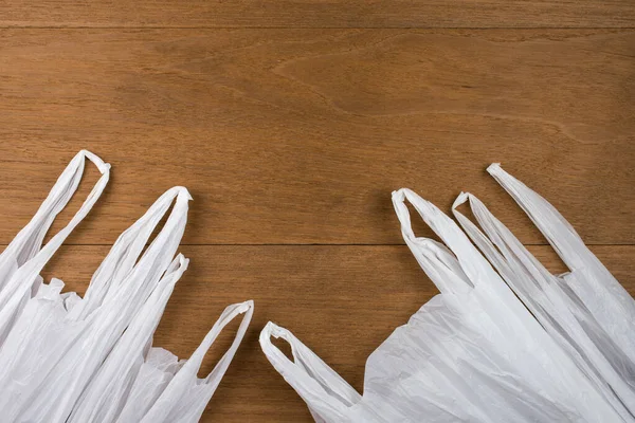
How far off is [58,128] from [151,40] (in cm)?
14

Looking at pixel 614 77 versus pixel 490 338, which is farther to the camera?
pixel 614 77

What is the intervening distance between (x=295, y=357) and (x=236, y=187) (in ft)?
0.60

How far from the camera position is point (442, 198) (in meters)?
0.56

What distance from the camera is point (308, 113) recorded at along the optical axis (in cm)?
56

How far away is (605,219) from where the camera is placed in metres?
0.56

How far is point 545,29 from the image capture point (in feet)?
1.87

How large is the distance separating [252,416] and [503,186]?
35 cm

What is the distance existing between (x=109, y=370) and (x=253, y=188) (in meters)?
0.22

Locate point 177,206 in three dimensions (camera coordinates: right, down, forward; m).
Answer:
(-0.14, 0.00, 0.53)

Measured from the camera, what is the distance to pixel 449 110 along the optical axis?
561mm

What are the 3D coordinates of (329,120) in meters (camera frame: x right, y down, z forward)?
(0.01, -0.10, 0.56)

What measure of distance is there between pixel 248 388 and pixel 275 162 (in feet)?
0.76

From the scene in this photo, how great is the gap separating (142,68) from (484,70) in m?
0.37

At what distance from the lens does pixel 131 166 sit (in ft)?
1.80

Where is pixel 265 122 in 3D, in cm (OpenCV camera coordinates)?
(-6, -9, 55)

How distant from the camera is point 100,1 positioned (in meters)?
0.56

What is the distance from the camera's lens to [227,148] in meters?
0.55

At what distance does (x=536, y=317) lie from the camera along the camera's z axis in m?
0.53
